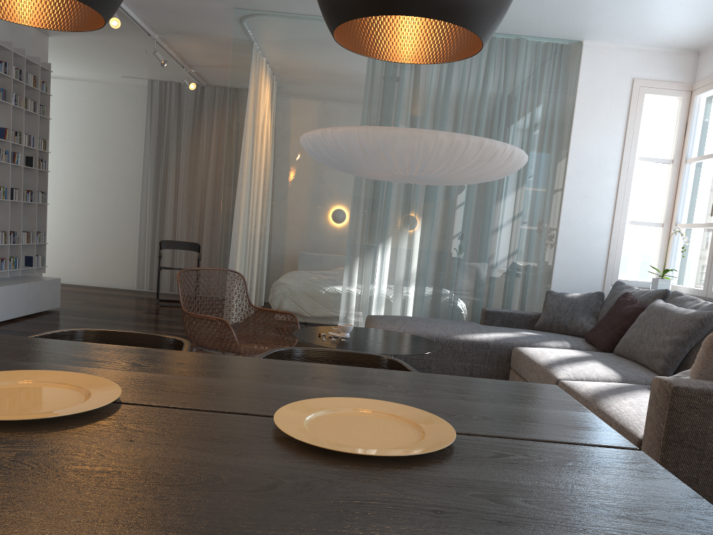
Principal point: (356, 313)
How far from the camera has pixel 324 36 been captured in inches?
198

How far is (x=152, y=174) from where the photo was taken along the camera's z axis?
8.07 m

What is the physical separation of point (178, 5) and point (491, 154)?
10.5 ft

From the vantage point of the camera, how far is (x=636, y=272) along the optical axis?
30520 millimetres

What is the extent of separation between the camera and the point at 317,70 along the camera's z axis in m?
5.08

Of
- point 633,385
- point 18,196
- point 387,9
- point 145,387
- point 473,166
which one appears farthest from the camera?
point 18,196

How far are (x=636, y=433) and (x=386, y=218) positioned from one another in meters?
3.25

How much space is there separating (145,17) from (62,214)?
3942mm

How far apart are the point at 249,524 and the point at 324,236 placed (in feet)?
15.0

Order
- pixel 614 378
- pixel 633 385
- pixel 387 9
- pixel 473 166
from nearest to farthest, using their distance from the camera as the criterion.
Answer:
pixel 387 9 < pixel 633 385 < pixel 614 378 < pixel 473 166

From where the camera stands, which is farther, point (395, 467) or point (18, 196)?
point (18, 196)

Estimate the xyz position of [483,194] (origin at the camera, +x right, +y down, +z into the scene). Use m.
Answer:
(1.07, -1.01, 5.20)

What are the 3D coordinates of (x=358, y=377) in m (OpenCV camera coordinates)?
(0.01, 0.17, 1.66)

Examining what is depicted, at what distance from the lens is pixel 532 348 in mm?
4047

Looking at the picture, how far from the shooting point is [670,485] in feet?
3.49

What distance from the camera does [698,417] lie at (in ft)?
6.93

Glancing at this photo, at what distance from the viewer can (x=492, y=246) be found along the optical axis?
207 inches

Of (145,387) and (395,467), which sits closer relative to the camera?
(395,467)

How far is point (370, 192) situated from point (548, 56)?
1821 millimetres

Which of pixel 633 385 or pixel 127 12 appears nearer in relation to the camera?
pixel 633 385

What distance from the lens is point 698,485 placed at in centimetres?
214

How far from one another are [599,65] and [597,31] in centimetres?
33

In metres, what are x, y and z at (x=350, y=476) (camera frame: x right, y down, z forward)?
(-0.01, 0.26, 0.98)
